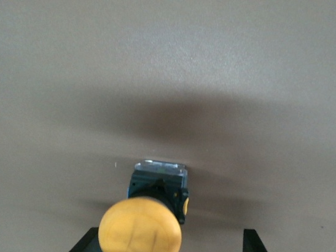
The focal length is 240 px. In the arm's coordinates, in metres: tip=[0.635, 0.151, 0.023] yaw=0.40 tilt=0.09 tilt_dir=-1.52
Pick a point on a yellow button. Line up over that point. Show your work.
Yellow button: pixel (141, 235)
Where the gripper would land: (178, 217)
Offset right in the picture ≈ -0.010 m
Offset up in the picture ≈ 0.033 m (as if seen from straight overhead; perspective puts the point's pixel below the landing spot)
Picture right, in the arm's axes = (cos(yaw), sin(yaw)) = (cos(0.40), sin(0.40)) = (0.921, 0.389)
Picture up, in the arm's axes = (-sin(yaw), cos(yaw)) = (-0.389, 0.921)
Move = offset right × picture right + offset up × picture up = -0.010 × (0.921, 0.389) + 0.033 × (-0.389, 0.921) = (-0.022, 0.027) m
New position = tip + move = (0.635, 0.151) + (-0.022, 0.027) = (0.613, 0.178) m
Distance to move = √((-0.022)² + 0.027²) = 0.035 m
Already lined up (within 0.02 m)? 0.035 ≥ 0.02, so no
